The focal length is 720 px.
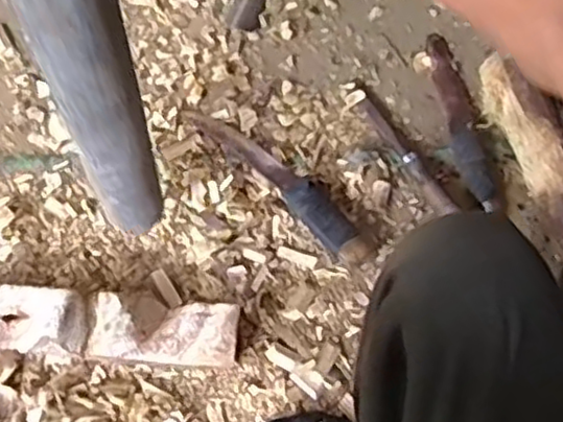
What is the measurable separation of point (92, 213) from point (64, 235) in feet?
0.135

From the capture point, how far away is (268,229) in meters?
0.848

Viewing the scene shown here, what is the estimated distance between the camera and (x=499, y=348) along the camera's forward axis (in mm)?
364

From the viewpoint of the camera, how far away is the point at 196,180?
0.867 m

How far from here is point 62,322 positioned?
739 mm

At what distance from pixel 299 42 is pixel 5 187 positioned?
1.359 feet

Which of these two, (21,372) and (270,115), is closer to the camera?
(21,372)

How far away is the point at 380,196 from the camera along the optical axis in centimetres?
86.7

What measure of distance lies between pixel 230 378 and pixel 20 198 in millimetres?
326

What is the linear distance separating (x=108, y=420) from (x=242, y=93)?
43.4 centimetres

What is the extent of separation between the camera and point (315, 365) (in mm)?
776

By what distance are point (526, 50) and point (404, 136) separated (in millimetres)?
600

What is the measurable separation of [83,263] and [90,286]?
33 millimetres

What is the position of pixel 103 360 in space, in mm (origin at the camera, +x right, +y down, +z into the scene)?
(-190, 161, 764)

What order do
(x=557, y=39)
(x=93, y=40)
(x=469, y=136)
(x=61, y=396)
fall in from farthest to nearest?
(x=469, y=136), (x=61, y=396), (x=93, y=40), (x=557, y=39)

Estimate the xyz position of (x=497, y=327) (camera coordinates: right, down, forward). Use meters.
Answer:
(0.109, 0.059, 0.362)

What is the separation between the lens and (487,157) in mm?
886

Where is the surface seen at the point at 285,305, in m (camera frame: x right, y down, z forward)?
(0.005, 0.107, 0.808)

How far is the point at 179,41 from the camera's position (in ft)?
3.162

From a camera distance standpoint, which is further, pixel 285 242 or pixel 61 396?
pixel 285 242

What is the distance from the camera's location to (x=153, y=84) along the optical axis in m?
0.932

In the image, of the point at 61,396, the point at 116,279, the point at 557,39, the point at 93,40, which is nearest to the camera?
the point at 557,39
